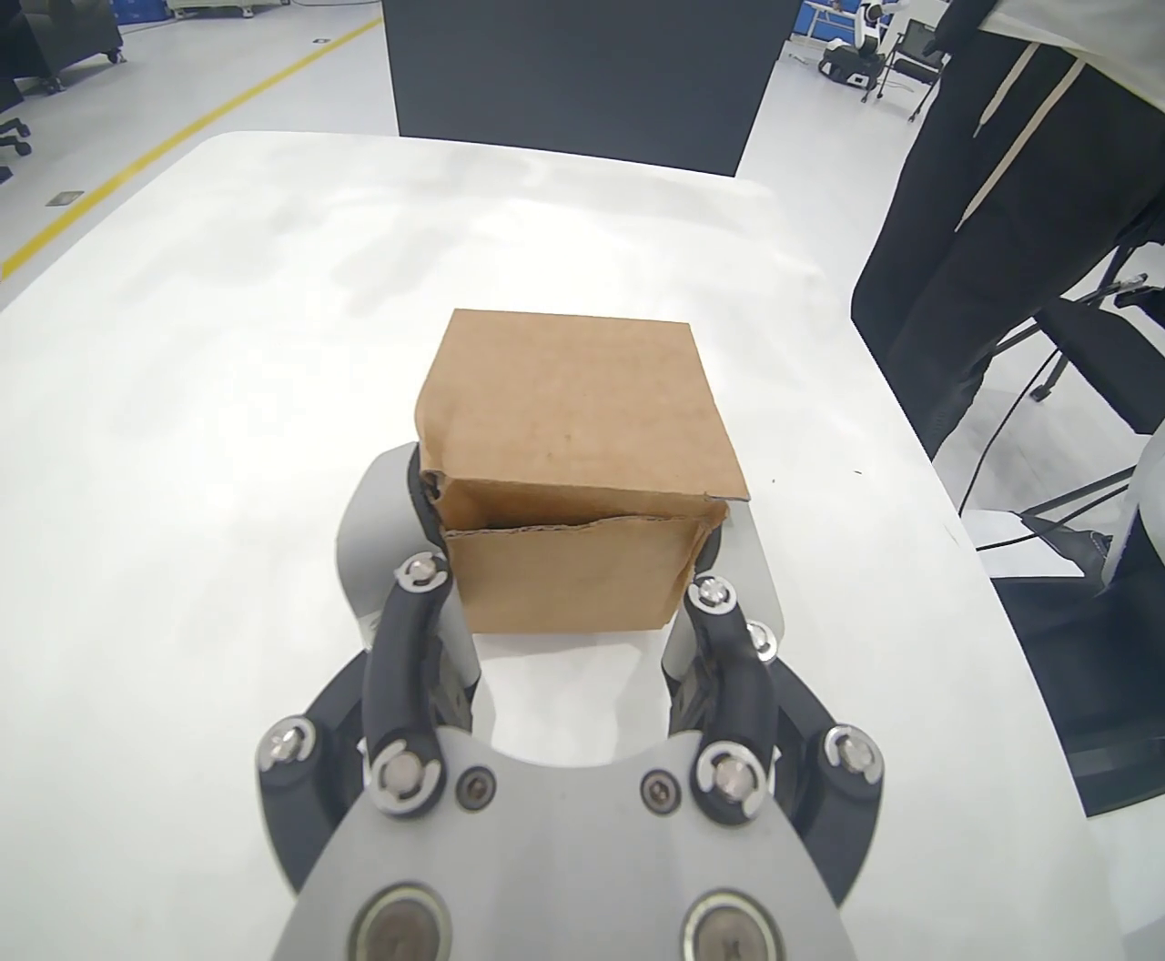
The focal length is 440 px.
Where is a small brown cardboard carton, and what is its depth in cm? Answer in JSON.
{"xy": [580, 469], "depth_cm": 9.8}
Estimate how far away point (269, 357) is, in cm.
24.1
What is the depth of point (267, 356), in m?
0.24
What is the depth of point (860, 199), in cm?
237.5
